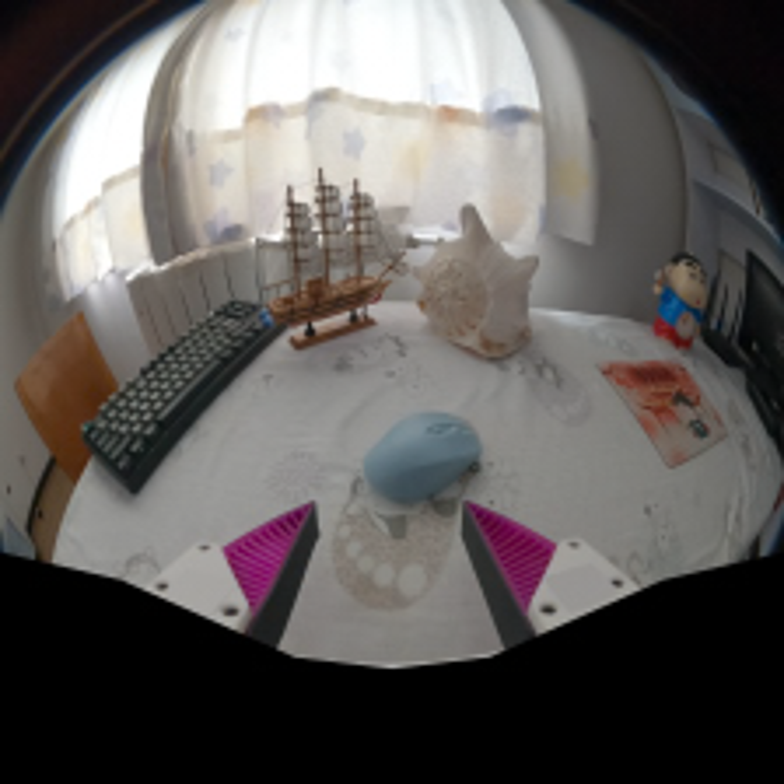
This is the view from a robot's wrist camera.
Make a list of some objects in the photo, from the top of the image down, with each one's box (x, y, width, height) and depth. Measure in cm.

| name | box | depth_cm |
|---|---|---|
| wooden model ship | [266, 168, 140, 182] | 35.7 |
| large white seashell | [413, 206, 126, 151] | 37.1 |
| white radiator | [126, 238, 290, 116] | 64.8 |
| black keyboard | [80, 301, 207, 193] | 23.3 |
| blue computer mouse | [364, 413, 119, 91] | 22.9 |

